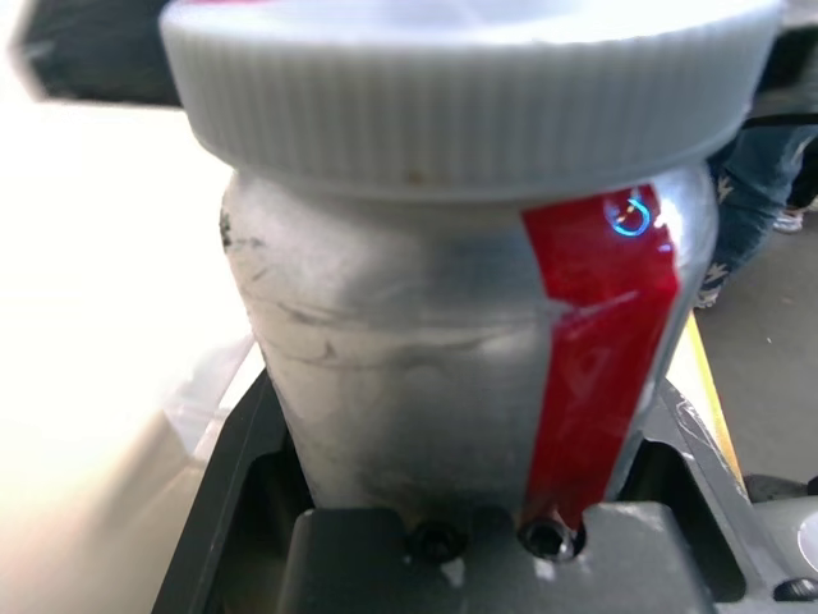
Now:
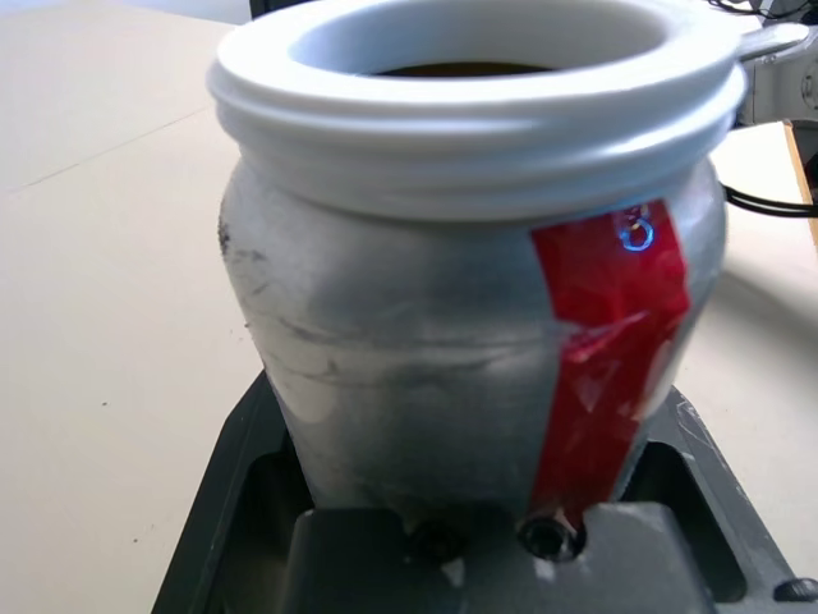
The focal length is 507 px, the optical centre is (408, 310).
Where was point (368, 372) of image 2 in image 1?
moved
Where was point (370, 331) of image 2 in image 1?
moved
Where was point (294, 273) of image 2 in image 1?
moved
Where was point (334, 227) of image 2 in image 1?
moved
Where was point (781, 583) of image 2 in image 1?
on the gripper
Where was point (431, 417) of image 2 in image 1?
moved
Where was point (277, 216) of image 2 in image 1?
moved
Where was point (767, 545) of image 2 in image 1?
on the gripper
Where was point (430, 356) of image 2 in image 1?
moved
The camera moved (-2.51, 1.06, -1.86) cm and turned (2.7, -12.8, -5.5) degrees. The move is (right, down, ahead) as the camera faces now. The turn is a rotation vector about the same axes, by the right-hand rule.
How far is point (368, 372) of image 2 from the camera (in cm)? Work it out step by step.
Match in image 1: it moved, so can't triangulate
Depth ≈ 5.9 cm
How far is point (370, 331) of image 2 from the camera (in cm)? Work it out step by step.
Match in image 1: it moved, so can't triangulate
Depth ≈ 5.7 cm
